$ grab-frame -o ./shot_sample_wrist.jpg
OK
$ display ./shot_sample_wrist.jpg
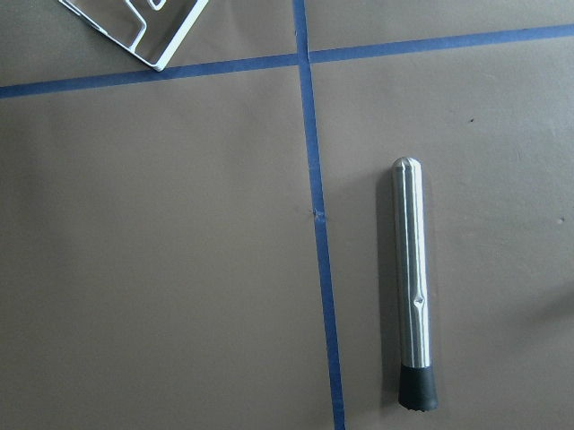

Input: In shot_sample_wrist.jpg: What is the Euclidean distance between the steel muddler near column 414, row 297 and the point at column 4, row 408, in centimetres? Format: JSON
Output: {"estimate_cm": 37.7}
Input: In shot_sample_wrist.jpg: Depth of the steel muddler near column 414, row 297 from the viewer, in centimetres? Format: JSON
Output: {"estimate_cm": 34.3}
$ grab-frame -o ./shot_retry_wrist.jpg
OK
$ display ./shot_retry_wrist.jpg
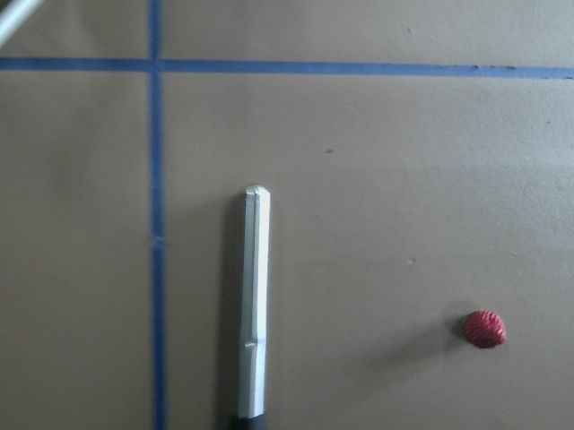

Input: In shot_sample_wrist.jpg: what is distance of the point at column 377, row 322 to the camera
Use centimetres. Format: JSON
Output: {"estimate_cm": 36.4}
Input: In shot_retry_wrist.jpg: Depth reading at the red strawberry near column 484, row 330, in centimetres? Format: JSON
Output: {"estimate_cm": 34.7}
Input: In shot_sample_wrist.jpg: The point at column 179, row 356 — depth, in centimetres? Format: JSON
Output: {"estimate_cm": 36.8}
